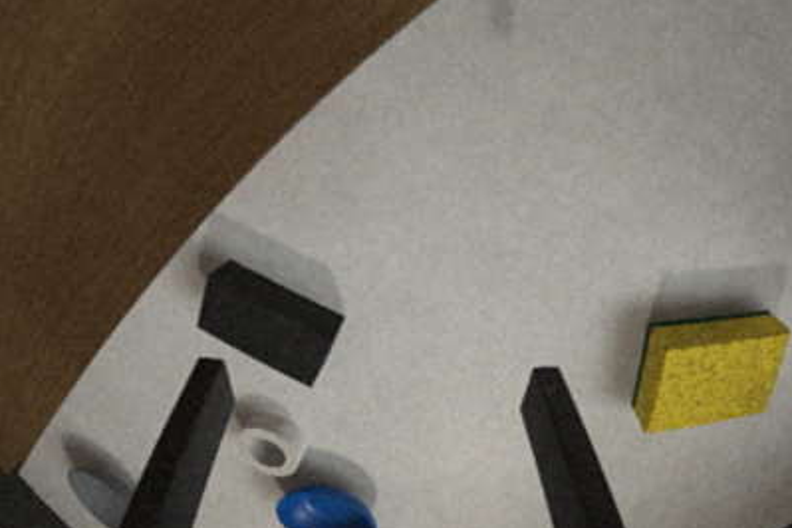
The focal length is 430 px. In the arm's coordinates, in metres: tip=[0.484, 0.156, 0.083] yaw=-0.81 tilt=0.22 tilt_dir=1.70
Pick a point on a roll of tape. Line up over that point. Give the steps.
Roll of tape: at (264, 453)
Going straight down, the gripper lands at: (418, 265)
Gap right in the picture ≈ -0.110 m
Gap up in the picture ≈ -0.170 m
Picture right, in the arm's axes = (cos(yaw), sin(yaw)) = (cos(-0.81), sin(-0.81)) = (0.689, -0.724)
Picture up, in the arm's axes = (-sin(yaw), cos(yaw)) = (0.724, 0.689)
Move = gap right × picture right + gap up × picture up = -0.110 × (0.689, -0.724) + (-0.170) × (0.724, 0.689) = (-0.199, -0.037) m
Goal = tip + move = (0.484, 0.156) + (-0.199, -0.037) = (0.285, 0.119) m
Length of the move = √((-0.199)² + (-0.037)²) = 0.202 m
Lined up already (within 0.02 m)? 0.202 ≥ 0.02, so no
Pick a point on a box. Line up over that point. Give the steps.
Box: at (268, 322)
Going straight down, the gripper lands at: (418, 265)
Gap right in the picture ≈ -0.081 m
Gap up in the picture ≈ -0.032 m
Picture right, in the arm's axes = (cos(yaw), sin(yaw)) = (cos(-0.81), sin(-0.81)) = (0.689, -0.724)
Picture up, in the arm's axes = (-sin(yaw), cos(yaw)) = (0.724, 0.689)
Move = gap right × picture right + gap up × picture up = -0.081 × (0.689, -0.724) + (-0.032) × (0.724, 0.689) = (-0.079, 0.037) m
Goal = tip + move = (0.484, 0.156) + (-0.079, 0.037) = (0.405, 0.193) m
Length of the move = √((-0.079)² + 0.037²) = 0.087 m
Lined up already (within 0.02 m)? 0.087 ≥ 0.02, so no
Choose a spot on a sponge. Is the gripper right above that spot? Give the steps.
Sponge: at (707, 370)
Going straight down, the gripper lands at: (418, 265)
Gap right in the picture ≈ 0.181 m
Gap up in the picture ≈ -0.037 m
Picture right, in the arm's axes = (cos(yaw), sin(yaw)) = (cos(-0.81), sin(-0.81)) = (0.689, -0.724)
Picture up, in the arm's axes = (-sin(yaw), cos(yaw)) = (0.724, 0.689)
Move = gap right × picture right + gap up × picture up = 0.181 × (0.689, -0.724) + (-0.037) × (0.724, 0.689) = (0.098, -0.157) m
Goal = tip + move = (0.484, 0.156) + (0.098, -0.157) = (0.582, -0.001) m
Length of the move = √(0.098² + (-0.157)²) = 0.185 m
Lined up (within 0.02 m)? 0.185 ≥ 0.02, so no
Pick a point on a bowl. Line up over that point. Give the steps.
Bowl: at (328, 519)
Going straight down, the gripper lands at: (418, 265)
Gap right in the picture ≈ -0.061 m
Gap up in the picture ≈ -0.248 m
Picture right, in the arm's axes = (cos(yaw), sin(yaw)) = (cos(-0.81), sin(-0.81)) = (0.689, -0.724)
Picture up, in the arm's axes = (-sin(yaw), cos(yaw)) = (0.724, 0.689)
Move = gap right × picture right + gap up × picture up = -0.061 × (0.689, -0.724) + (-0.248) × (0.724, 0.689) = (-0.222, -0.127) m
Goal = tip + move = (0.484, 0.156) + (-0.222, -0.127) = (0.262, 0.029) m
Length of the move = √((-0.222)² + (-0.127)²) = 0.256 m
Lined up already (within 0.02 m)? 0.256 ≥ 0.02, so no
